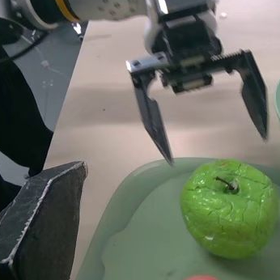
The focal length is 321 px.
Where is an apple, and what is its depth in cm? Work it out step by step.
Position in the image: (229, 206)
Endpoints: (182, 192), (274, 225)
Apparent size = √((274 − 182)² + (225 − 192)²) = 98 px
Actual size ≈ 6.9 cm
Depth = focal length × actual size ÷ apparent size = 321 × 6.9 ÷ 98 = 22.6 cm
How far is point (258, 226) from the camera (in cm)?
21.5
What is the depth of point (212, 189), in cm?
23.4
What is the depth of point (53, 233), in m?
0.073
